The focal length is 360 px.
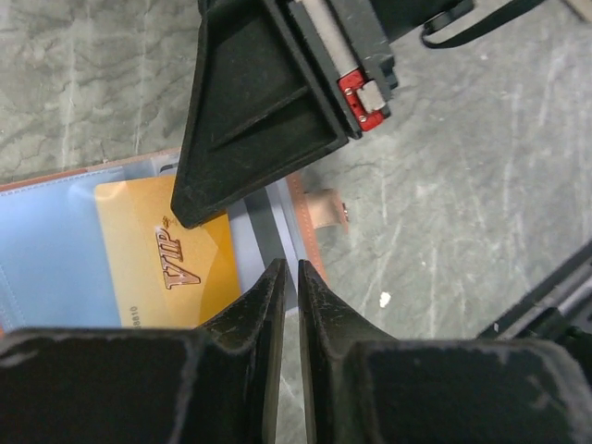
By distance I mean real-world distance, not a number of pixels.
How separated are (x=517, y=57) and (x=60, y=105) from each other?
355mm

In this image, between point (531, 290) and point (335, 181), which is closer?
point (335, 181)

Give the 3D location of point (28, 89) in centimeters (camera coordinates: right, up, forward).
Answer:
(-11.1, 5.6, 14.9)

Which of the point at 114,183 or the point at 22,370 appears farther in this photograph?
the point at 114,183

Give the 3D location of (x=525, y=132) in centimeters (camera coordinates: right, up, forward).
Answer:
(21.0, 8.3, 32.6)

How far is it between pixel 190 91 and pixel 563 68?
37.9cm

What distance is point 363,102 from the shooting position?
11.9cm

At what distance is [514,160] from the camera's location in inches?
12.49

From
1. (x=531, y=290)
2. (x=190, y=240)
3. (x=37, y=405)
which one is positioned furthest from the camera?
(x=531, y=290)

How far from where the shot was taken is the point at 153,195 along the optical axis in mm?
161

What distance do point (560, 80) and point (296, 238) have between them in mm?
343

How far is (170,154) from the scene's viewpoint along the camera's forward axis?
0.556 ft

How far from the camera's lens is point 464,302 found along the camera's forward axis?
0.285 meters

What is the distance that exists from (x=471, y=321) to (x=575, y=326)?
0.481ft

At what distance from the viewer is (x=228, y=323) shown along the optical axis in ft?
0.262

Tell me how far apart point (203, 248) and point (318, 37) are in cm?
10.0

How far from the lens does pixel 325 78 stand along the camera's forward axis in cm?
11.9

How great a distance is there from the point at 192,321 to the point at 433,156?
0.664ft

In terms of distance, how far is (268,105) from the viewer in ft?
0.457

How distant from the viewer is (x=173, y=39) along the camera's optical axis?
0.176 m

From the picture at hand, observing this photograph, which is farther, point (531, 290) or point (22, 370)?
point (531, 290)

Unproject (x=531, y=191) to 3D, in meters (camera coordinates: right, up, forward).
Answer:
(0.218, 0.030, 0.331)

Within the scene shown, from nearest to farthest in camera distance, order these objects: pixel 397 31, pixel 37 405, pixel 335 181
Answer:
pixel 37 405 < pixel 397 31 < pixel 335 181
